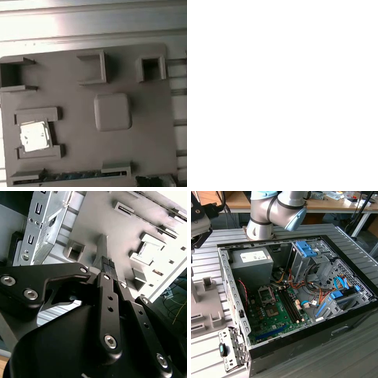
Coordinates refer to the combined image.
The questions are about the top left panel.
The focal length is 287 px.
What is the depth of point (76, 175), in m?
0.354
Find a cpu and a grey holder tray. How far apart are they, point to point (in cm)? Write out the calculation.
Cpu: pixel (35, 135), depth ≈ 35.2 cm
Grey holder tray: pixel (147, 120), depth ≈ 36.8 cm
Gap across the image ≈ 14.0 cm
Depth gap = 36.8 − 35.2 = 1.6 cm
Distance = √(gap across the image² + depth gap²) = √(14.0² + 1.6²) = 14.1 cm
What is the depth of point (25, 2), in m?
0.378
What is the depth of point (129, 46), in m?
0.372
